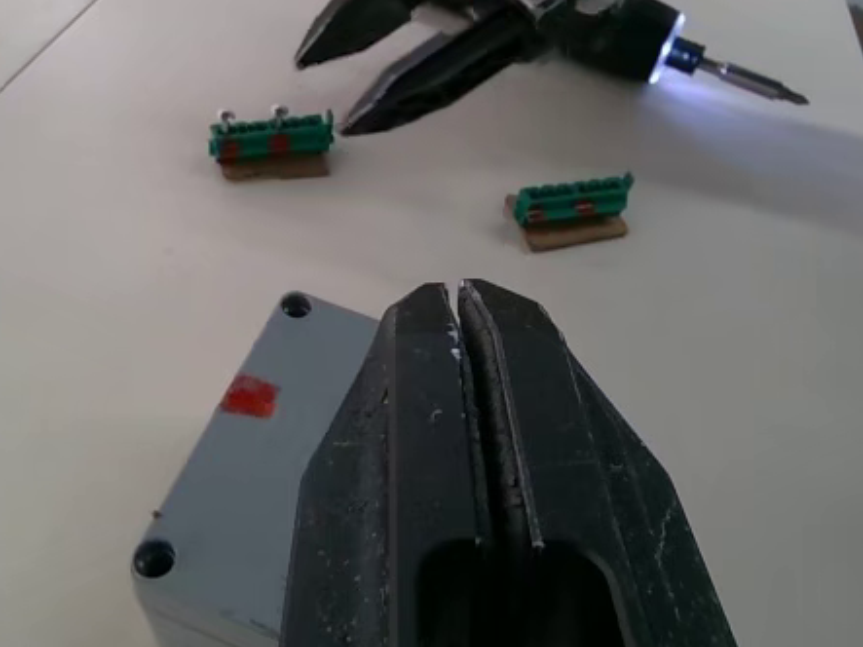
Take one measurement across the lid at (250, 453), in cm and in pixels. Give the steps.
True span ≈ 7.9 cm
Endpoints: (196, 630), (300, 293)
Apparent span = √((300 − 196)² + (630 − 293)²) = 353 px
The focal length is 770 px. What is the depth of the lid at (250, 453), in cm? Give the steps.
Depth = focal length × true span ÷ apparent span = 770 × 7.9 ÷ 353 = 17.2 cm
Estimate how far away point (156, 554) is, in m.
0.152
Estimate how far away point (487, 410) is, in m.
0.070
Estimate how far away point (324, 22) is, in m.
0.312
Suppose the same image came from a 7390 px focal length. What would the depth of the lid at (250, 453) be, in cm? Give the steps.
Depth = focal length × true span ÷ apparent span = 7390 × 7.9 ÷ 353 = 165.4 cm
